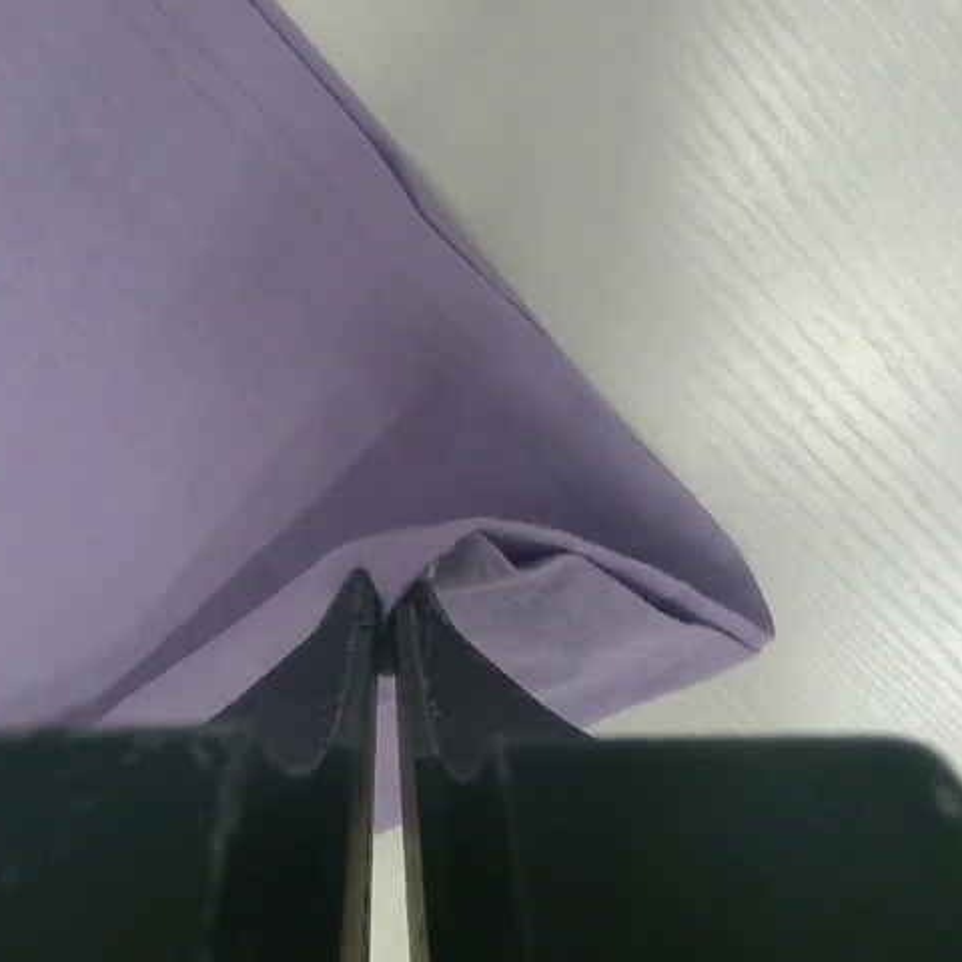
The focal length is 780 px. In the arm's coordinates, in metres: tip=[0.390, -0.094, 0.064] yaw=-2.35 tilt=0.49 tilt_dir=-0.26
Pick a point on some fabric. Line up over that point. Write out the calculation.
Fabric: pixel (131, 349)
Going straight down, the gripper lands at: (454, 445)
Offset right in the image ≈ -0.098 m
Offset up in the image ≈ 0.018 m
Image right, in the arm's axes = (cos(yaw), sin(yaw)) = (cos(-2.35), sin(-2.35)) = (-0.703, -0.711)
Image up, in the arm's axes = (-sin(yaw), cos(yaw)) = (0.711, -0.703)
Move = offset right * image right + offset up * image up = -0.098 * (-0.703, -0.711) + 0.018 * (0.711, -0.703) = (0.082, 0.057) m
Goal = tip + move = (0.390, -0.094) + (0.082, 0.057) = (0.472, -0.037) m
Distance to move = sqrt(0.082^2 + 0.057^2) = 0.100 m
Lined up before the move (within 0.02 m)? 0.100 >= 0.02, so no
